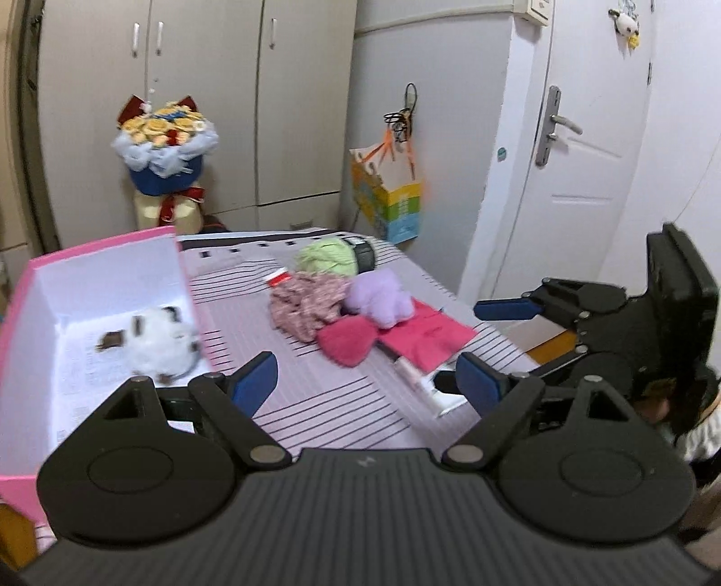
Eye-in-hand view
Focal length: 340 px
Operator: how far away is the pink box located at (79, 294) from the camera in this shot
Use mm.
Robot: About 314 millimetres
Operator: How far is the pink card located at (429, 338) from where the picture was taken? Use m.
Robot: About 0.376 metres
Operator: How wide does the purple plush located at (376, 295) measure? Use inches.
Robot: About 2.7 inches
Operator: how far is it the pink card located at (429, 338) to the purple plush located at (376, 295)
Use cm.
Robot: About 7.9 centimetres
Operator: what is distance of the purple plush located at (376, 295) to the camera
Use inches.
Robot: About 15.5 inches
